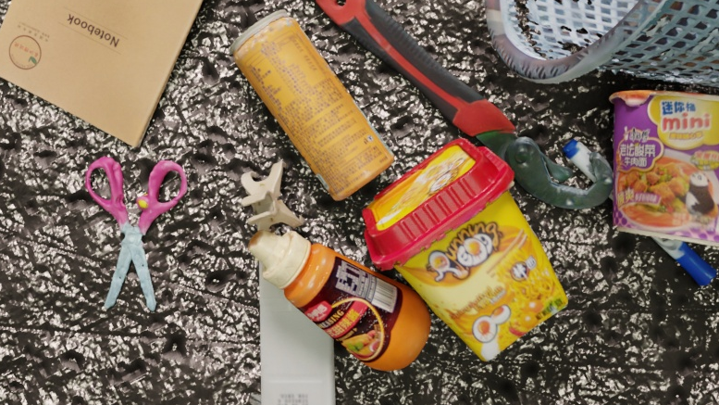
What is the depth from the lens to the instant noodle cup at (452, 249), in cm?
62.1
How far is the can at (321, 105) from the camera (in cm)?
65.6
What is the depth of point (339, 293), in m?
0.595
